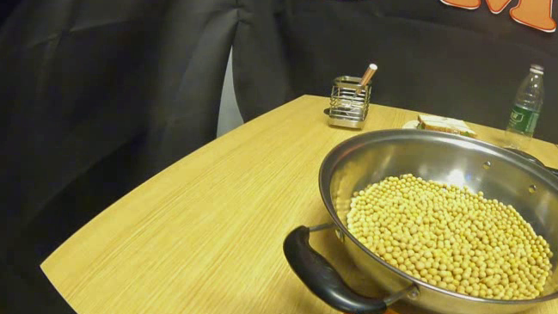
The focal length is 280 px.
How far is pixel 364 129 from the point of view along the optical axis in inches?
22.27

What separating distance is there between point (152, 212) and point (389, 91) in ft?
2.53

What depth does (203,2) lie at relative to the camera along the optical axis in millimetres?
738

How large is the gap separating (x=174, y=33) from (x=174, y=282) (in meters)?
0.77

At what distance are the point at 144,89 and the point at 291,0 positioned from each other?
57.8 centimetres

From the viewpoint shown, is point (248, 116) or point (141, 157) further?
point (248, 116)

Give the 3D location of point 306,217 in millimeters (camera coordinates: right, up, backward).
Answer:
(28, -74, -293)

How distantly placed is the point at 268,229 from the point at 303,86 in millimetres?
794

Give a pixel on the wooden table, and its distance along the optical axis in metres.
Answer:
(193, 253), 0.243 metres

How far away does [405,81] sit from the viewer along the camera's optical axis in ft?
2.49

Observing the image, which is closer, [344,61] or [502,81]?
[502,81]

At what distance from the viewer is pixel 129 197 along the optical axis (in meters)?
0.33

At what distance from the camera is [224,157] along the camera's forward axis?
0.43m

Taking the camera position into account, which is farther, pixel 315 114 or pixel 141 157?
pixel 141 157

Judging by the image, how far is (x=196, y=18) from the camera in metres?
0.75

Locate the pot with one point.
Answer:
(459, 223)

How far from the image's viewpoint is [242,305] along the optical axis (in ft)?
0.61

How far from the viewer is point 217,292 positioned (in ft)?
0.65

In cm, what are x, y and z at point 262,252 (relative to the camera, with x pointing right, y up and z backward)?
(-1.9, -9.9, -24.4)
